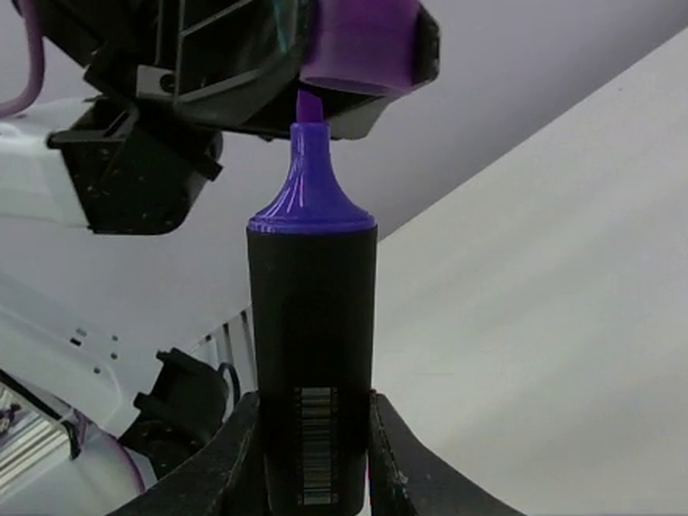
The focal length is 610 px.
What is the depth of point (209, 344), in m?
0.826
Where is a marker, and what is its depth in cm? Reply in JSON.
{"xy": [311, 363], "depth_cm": 13.6}
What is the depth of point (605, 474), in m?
0.389
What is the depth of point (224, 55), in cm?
18.0
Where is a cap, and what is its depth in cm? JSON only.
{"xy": [364, 18], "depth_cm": 13.3}
